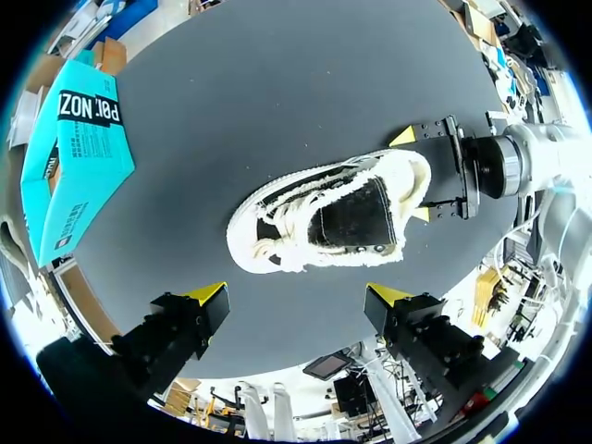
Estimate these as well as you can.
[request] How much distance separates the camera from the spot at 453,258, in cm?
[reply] 29.0
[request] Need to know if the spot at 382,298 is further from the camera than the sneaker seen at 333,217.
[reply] no
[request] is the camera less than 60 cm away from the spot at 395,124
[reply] yes
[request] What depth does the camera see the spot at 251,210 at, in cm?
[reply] 20.6
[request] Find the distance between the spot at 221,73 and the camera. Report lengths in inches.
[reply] 7.8
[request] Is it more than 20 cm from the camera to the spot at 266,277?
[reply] yes
